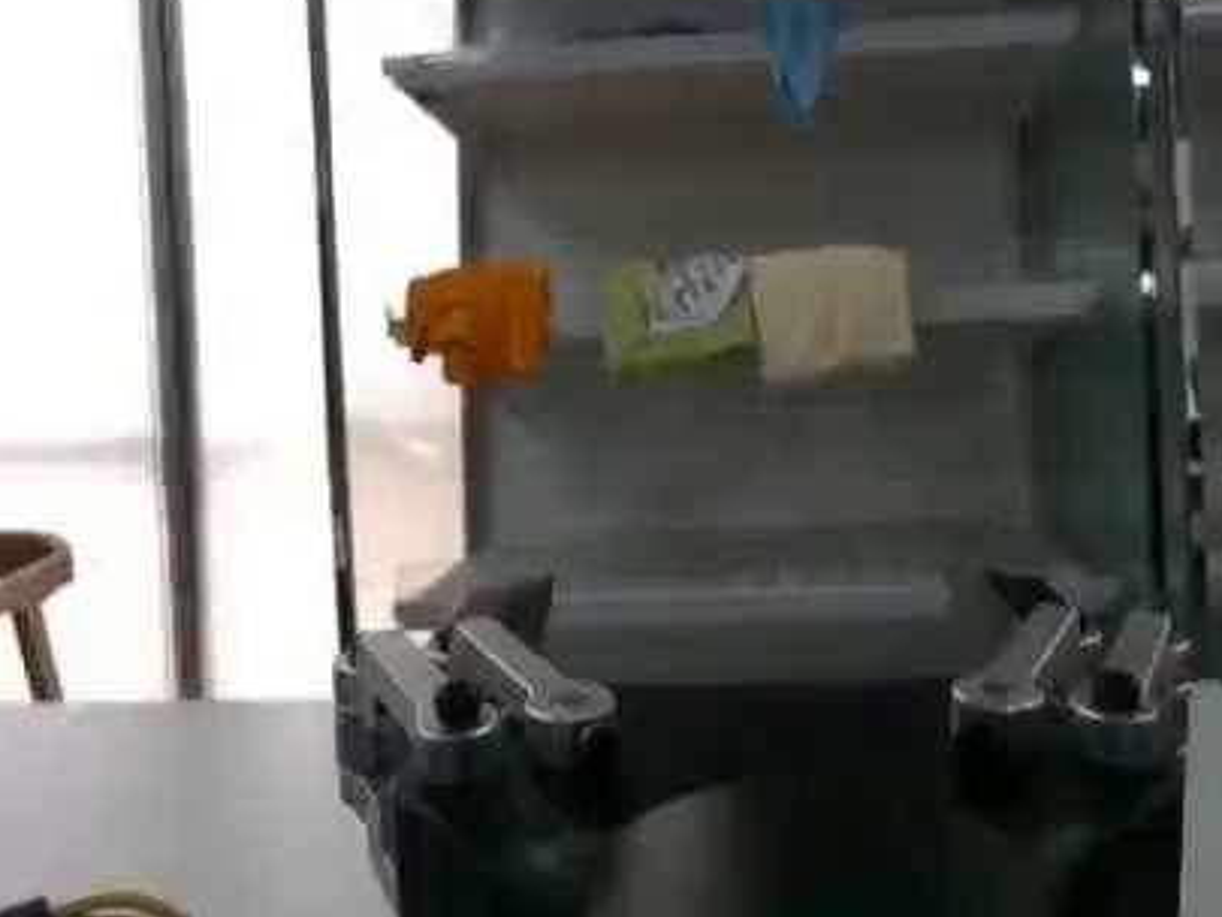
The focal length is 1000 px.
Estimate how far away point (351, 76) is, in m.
1.24
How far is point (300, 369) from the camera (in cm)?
192.6
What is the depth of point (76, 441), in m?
2.00
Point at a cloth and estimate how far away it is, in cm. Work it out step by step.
Location: (834, 291)
Edges: (757, 320), (910, 301)
Size in the image = √((910 − 757)² + (320 − 301)²) = 154 px
Physical size ≈ 18.7 cm
Depth = focal length × physical size ÷ size in the image = 1000 × 18.7 ÷ 154 = 121.4 cm
